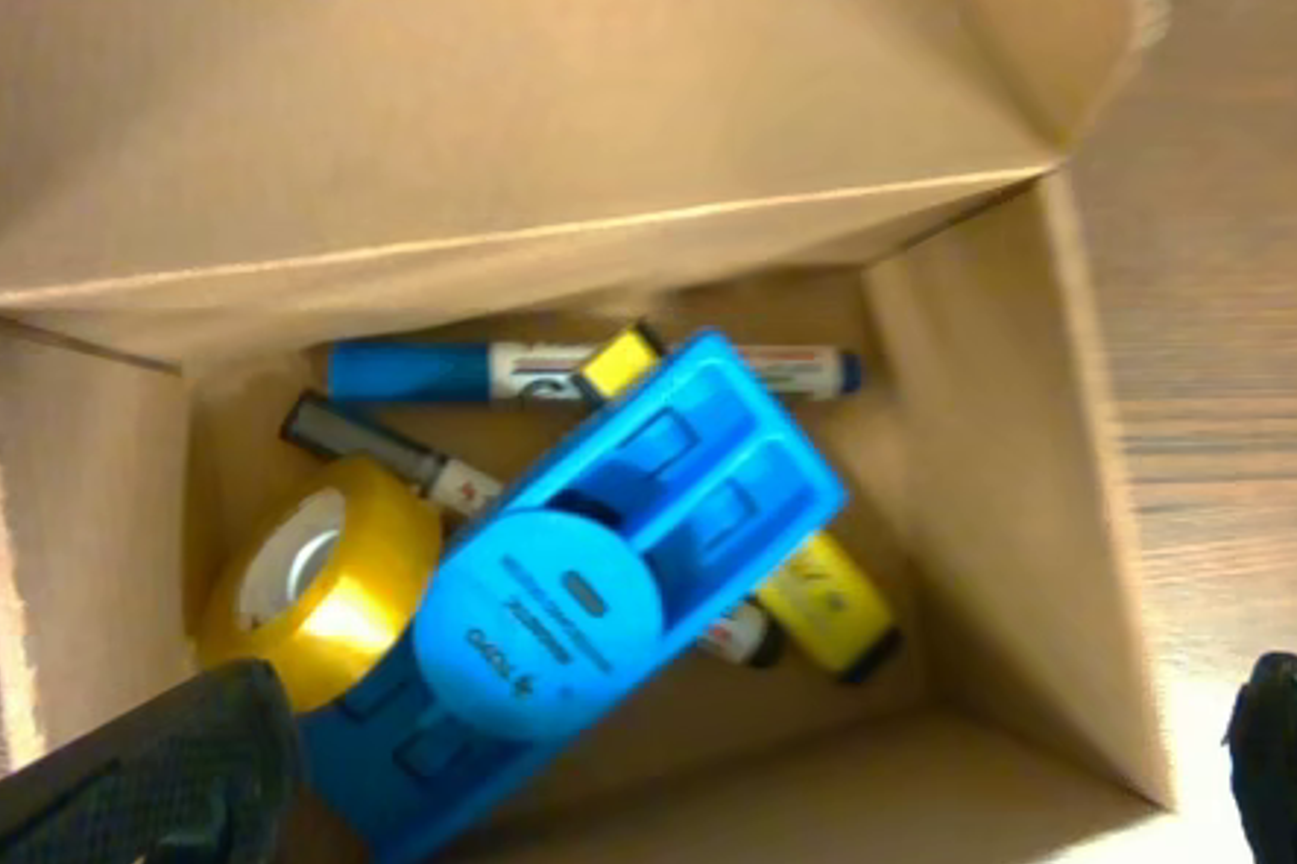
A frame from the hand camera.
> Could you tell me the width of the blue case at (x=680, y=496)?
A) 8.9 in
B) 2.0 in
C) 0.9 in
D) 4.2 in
B
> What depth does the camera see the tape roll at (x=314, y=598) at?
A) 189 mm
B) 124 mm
A
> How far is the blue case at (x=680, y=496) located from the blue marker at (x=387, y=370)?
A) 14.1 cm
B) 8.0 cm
B
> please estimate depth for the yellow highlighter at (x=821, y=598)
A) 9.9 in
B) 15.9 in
A
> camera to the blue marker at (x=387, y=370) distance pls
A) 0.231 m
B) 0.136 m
A
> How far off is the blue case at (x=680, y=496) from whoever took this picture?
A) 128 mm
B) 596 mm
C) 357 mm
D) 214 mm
D
